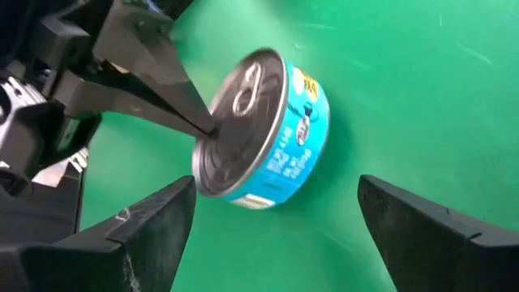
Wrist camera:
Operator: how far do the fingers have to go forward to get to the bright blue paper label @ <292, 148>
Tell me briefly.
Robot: 23 millimetres ahead.
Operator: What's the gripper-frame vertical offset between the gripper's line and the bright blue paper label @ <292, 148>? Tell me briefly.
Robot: 9 millimetres up.
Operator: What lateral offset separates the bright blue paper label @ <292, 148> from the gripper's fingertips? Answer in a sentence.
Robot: It's 6 millimetres to the right.
